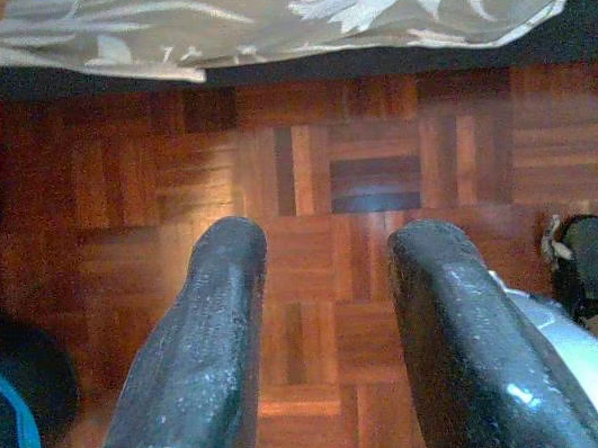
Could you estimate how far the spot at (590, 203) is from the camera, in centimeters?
64.6cm
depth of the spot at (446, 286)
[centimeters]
7.2cm
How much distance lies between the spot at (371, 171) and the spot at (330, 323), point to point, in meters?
0.235m
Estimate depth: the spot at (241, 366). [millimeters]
59mm
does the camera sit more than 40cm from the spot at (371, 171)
Yes
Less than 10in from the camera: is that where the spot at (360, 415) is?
No
